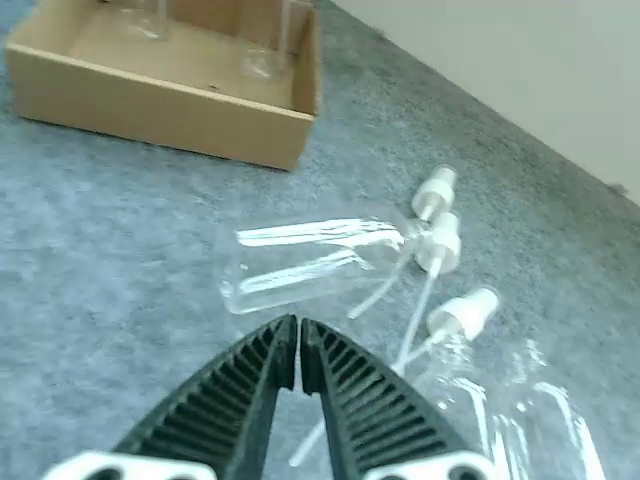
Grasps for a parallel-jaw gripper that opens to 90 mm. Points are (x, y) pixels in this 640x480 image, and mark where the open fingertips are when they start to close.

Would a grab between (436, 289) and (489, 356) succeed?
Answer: Yes

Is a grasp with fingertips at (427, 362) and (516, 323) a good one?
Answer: No

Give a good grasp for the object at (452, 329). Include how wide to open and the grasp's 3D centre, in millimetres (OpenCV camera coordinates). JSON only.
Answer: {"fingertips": [[438, 289], [489, 357]], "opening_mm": 43, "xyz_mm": [70, 43, 239]}

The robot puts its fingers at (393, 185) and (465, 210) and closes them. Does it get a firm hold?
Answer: Yes

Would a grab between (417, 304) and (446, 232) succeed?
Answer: No

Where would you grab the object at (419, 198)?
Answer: [[394, 192], [471, 242]]

